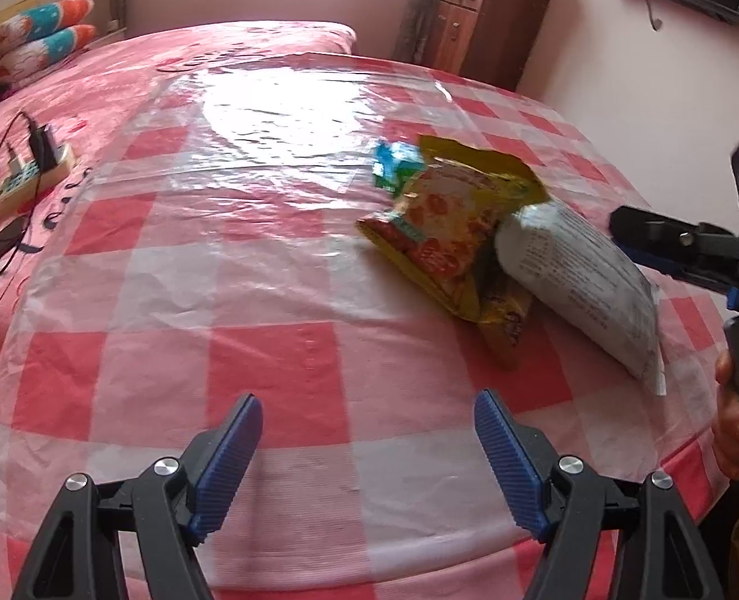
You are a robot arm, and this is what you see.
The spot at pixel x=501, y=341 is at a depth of 14.8 centimetres.
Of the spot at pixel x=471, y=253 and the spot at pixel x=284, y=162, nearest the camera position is the spot at pixel x=471, y=253.
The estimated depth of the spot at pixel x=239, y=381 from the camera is 13.2 centimetres.
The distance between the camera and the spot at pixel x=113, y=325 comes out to 13.5 centimetres.
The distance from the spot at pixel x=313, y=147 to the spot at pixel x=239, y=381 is 19.2 centimetres.
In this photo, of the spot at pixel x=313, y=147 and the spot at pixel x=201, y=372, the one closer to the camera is the spot at pixel x=201, y=372.
